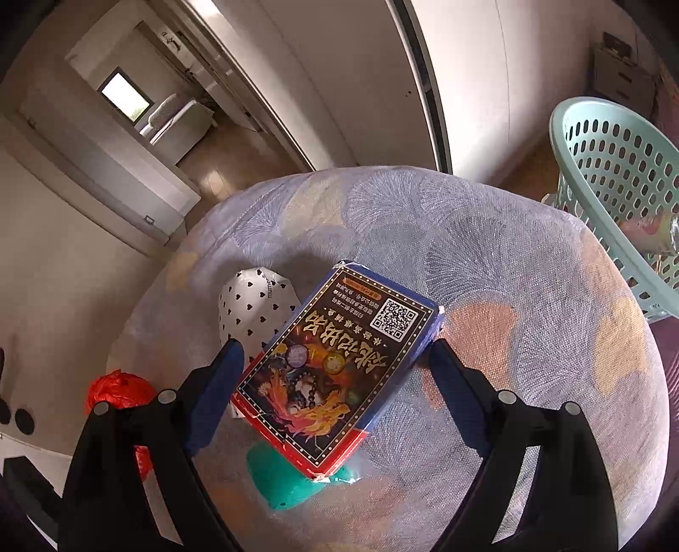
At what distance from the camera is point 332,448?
85 mm

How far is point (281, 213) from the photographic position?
0.179 meters

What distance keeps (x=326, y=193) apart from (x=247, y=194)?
78mm

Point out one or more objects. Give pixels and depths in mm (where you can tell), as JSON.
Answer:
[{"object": "round table", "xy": [509, 263], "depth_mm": 109}, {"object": "green wrapper", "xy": [288, 480], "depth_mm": 92}, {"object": "printed card box", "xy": [339, 365], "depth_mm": 102}, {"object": "mint perforated basket", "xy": [615, 178]}, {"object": "white heart-patterned packet", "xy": [254, 302], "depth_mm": 138}]

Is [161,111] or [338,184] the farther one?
[161,111]

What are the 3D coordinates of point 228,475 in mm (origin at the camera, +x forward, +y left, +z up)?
(121, 71, -128)

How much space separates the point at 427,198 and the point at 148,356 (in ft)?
0.871

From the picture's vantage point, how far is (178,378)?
0.165m

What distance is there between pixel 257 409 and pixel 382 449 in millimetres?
60

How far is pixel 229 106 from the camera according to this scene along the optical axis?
2014 millimetres

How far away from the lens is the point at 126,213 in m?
1.539

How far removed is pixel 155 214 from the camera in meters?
1.777

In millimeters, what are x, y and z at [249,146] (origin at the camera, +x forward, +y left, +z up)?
(2026, 793, 1153)

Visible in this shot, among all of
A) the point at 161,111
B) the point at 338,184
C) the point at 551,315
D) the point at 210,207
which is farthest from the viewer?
the point at 161,111

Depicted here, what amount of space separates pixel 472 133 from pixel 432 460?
2.364ft

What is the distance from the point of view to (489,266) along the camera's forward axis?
4.45 inches

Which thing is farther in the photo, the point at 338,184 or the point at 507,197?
the point at 338,184

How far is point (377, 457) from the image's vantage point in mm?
100
